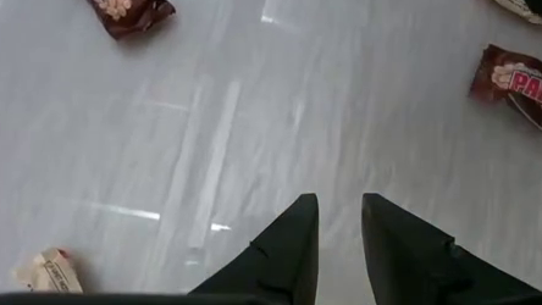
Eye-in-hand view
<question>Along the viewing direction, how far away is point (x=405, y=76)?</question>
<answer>259 millimeters</answer>
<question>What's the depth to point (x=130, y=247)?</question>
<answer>230 millimeters</answer>
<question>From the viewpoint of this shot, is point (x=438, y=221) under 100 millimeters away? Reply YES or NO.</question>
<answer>NO</answer>
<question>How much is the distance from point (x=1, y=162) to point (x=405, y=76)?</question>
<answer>251 millimeters</answer>
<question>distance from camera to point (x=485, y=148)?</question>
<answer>250 millimeters</answer>
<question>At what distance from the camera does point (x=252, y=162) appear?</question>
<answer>243 millimeters</answer>
